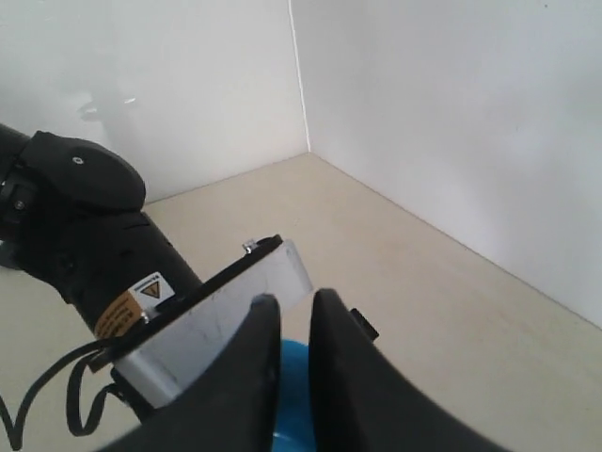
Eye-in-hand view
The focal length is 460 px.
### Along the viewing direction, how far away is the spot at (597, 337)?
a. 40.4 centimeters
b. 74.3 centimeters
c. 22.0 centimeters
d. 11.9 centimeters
a

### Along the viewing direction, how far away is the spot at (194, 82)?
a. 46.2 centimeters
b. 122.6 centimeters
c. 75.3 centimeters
c

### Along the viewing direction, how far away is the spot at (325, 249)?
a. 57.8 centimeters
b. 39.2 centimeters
a

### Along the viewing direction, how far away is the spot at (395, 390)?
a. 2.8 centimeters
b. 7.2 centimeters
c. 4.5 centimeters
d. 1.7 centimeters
b

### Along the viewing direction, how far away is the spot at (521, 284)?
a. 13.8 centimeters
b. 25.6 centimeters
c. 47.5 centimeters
c

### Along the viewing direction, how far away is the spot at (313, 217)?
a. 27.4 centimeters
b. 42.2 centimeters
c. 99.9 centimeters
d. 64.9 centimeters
d

